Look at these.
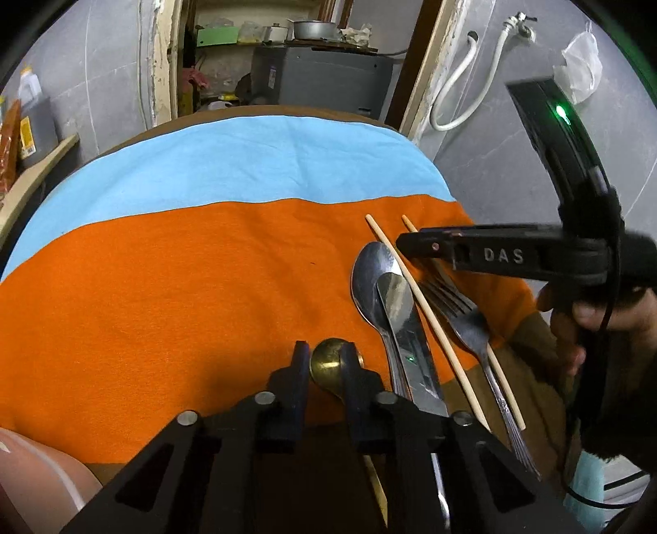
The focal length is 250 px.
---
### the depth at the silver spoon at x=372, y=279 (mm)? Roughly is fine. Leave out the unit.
149

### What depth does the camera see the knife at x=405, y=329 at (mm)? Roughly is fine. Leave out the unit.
134

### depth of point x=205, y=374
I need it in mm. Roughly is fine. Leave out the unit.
101

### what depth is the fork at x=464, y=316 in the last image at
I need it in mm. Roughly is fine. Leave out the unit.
138

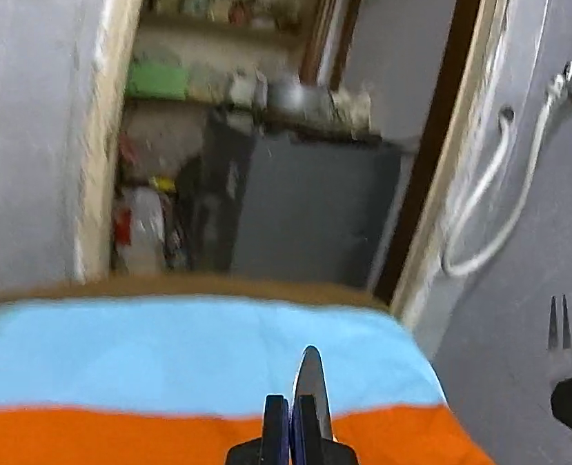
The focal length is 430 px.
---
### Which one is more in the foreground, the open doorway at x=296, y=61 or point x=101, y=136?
point x=101, y=136

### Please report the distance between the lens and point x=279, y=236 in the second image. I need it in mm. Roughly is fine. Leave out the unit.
1212

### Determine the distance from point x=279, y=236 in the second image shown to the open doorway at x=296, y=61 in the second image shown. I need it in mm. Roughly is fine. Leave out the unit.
1149

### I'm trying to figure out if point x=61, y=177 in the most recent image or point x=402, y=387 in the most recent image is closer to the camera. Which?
point x=402, y=387 in the most recent image

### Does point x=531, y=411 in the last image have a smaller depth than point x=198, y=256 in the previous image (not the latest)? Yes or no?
no

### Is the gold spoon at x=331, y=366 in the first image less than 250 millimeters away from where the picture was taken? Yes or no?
yes

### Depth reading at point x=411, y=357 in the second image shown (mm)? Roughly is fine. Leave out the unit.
456

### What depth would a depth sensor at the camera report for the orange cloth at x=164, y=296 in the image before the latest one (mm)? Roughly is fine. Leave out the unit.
115

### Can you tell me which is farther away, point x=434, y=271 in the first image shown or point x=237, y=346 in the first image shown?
point x=434, y=271 in the first image shown

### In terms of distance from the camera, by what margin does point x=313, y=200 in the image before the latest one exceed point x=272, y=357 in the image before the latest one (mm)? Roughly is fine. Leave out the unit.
72

